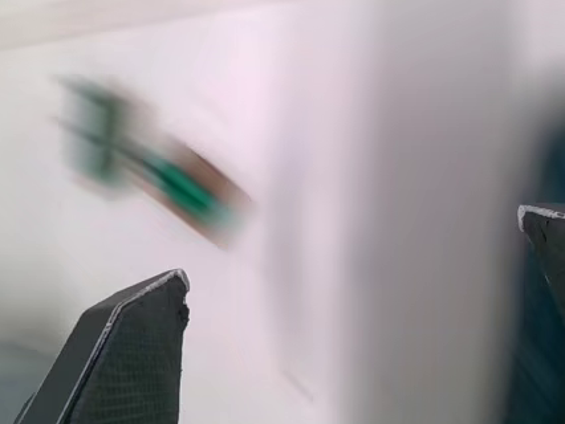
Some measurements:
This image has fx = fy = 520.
Operator: Which is the closer of the two, the surface at x=84, y=343 or the surface at x=179, y=175?
Robot: the surface at x=84, y=343
Operator: distance camera the surface at x=318, y=188
No need to be exact.
Robot: roughly 213mm
Operator: If you measured straight from the surface at x=318, y=188 to the surface at x=366, y=296 with a ruler, what would you get? No need to be exact.
Robot: roughly 48mm
Operator: depth from camera for the surface at x=366, y=296
No need to be exact.
Robot: roughly 194mm
Operator: is the surface at x=365, y=343 further away than 300mm from cam
Answer yes or no.
Robot: no
Operator: How far off is the surface at x=295, y=292 from whoever took this picture? No need to be exact.
Robot: roughly 206mm
